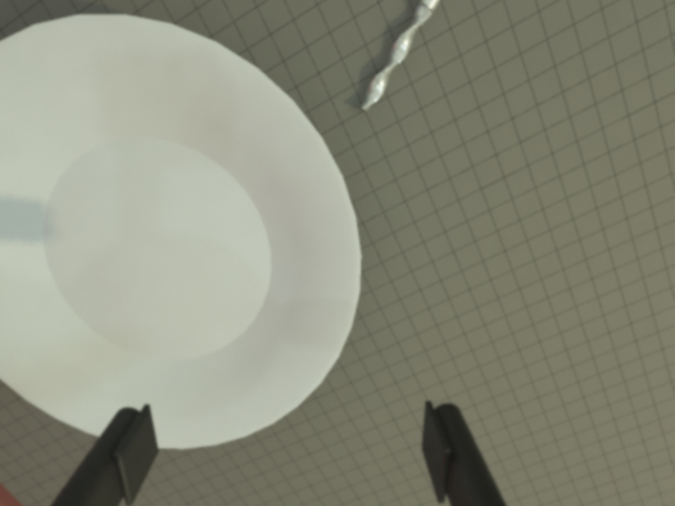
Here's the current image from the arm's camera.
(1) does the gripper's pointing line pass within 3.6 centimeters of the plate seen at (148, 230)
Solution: no
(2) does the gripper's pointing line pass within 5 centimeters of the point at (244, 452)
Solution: no
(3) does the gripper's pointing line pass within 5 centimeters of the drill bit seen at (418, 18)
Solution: no
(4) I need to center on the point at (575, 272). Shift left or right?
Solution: right
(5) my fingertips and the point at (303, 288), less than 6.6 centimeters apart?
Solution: no
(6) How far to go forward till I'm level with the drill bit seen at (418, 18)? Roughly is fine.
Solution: roughly 4 inches
